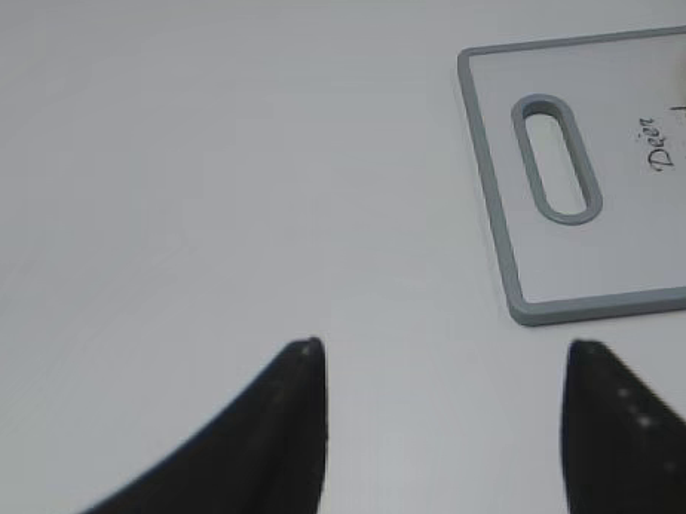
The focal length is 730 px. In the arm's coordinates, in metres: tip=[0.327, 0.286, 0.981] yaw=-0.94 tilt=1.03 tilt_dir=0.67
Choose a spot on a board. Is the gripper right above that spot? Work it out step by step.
Board: at (545, 297)
Where the gripper would land: below the picture
Offset right in the picture ≈ 0.043 m
Offset up in the picture ≈ 0.149 m
Picture right, in the arm's axes = (cos(yaw), sin(yaw)) = (cos(-0.94), sin(-0.94)) = (0.590, -0.808)
Picture up, in the arm's axes = (-sin(yaw), cos(yaw)) = (0.808, 0.590)
Move = offset right × picture right + offset up × picture up = 0.043 × (0.590, -0.808) + 0.149 × (0.808, 0.590) = (0.146, 0.053) m
Target = tip + move = (0.327, 0.286) + (0.146, 0.053) = (0.473, 0.339) m
Distance to move = √(0.146² + 0.053²) = 0.155 m
Lined up (within 0.02 m)? 0.155 ≥ 0.02, so no
